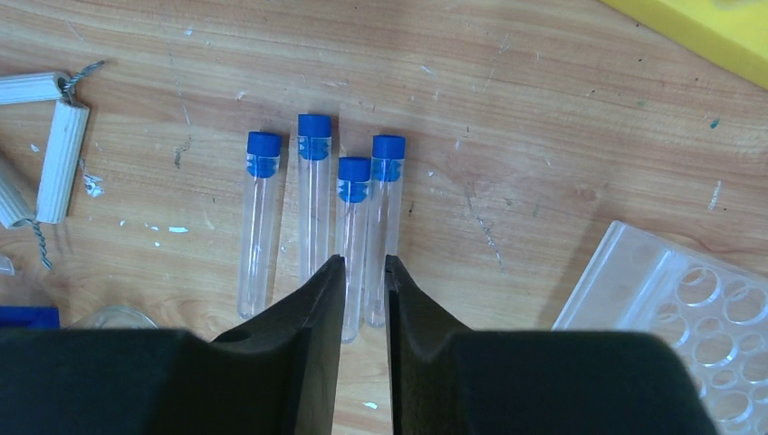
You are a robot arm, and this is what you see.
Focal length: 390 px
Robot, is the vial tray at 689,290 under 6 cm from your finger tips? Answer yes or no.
No

